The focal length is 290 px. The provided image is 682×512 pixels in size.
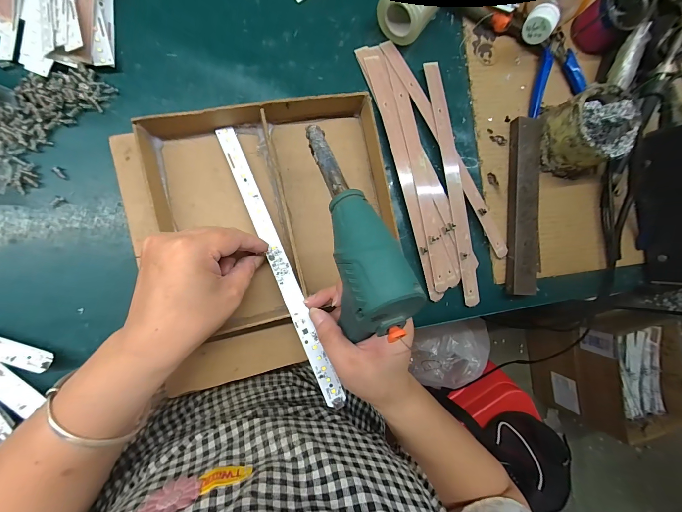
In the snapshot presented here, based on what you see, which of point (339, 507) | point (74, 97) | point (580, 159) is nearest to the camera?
point (339, 507)

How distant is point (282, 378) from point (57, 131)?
34.3cm

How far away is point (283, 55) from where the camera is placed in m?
0.312

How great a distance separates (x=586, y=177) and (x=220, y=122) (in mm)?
434

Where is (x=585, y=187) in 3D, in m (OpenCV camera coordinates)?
(0.308, -0.086, 0.361)

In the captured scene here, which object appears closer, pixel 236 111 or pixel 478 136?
pixel 236 111

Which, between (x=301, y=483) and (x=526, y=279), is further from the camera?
(x=526, y=279)

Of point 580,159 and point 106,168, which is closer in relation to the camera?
point 106,168

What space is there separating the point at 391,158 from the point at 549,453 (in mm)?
731

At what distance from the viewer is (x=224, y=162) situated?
290 millimetres

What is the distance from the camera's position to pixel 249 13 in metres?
0.309

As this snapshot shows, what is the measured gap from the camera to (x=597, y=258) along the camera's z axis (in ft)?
1.201

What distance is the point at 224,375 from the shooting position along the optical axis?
0.284 m

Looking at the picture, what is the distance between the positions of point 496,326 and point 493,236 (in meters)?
1.052

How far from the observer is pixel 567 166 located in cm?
34.0

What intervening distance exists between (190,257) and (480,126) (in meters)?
0.347

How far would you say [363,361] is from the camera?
0.751 ft

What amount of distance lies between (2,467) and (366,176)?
14.22 inches

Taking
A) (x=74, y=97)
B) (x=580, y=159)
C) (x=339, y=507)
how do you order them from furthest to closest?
(x=580, y=159), (x=74, y=97), (x=339, y=507)

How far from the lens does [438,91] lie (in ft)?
1.083

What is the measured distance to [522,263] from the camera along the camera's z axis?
32.9 centimetres

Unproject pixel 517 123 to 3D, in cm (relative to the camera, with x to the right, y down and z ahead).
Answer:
(21.1, -15.8, 34.3)

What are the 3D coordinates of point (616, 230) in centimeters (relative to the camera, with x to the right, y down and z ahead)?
(34.2, -3.1, 35.6)
